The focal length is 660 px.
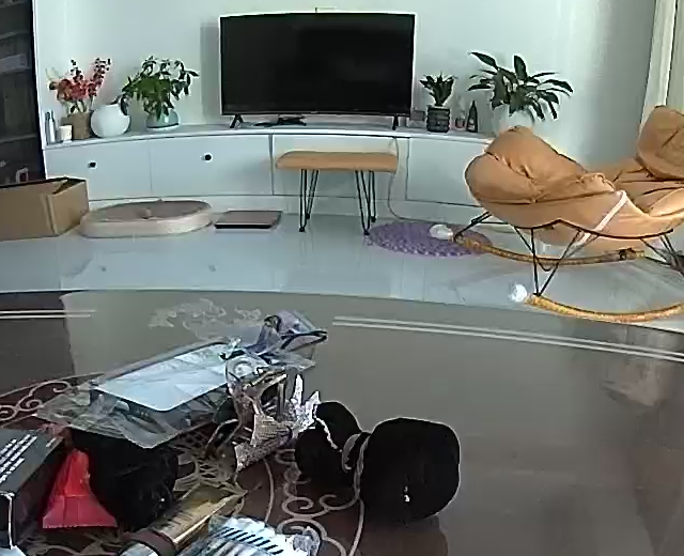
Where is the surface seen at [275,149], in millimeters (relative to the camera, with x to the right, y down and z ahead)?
(-305, -614, 3052)

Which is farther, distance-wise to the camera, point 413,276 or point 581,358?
point 413,276

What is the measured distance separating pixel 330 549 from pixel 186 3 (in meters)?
3.29

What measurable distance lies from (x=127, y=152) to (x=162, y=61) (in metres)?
0.52

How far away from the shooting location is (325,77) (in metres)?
3.10

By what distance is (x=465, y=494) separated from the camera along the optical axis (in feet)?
1.33

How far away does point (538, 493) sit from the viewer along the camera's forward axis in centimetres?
40.6

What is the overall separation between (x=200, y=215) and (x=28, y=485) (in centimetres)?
268.2

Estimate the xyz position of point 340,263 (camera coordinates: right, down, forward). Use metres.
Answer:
(-0.006, -0.055, 2.466)

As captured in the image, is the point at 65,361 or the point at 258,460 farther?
the point at 65,361

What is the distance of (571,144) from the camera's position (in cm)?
301.6

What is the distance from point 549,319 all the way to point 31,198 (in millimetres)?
2862

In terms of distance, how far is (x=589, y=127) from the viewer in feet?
9.77

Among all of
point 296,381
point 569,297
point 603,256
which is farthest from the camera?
point 603,256

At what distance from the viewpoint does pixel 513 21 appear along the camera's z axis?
2916mm

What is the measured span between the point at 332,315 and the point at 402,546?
0.34m

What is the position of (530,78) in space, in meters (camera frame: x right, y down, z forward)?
(0.840, -0.969, 2.901)

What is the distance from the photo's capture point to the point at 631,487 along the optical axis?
16.38 inches

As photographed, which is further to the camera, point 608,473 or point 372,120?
point 372,120

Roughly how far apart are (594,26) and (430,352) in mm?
2835

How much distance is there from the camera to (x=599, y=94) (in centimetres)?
293.5

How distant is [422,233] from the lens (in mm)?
2802

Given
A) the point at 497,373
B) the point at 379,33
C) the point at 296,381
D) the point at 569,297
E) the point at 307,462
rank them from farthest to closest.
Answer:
the point at 379,33 → the point at 569,297 → the point at 497,373 → the point at 296,381 → the point at 307,462
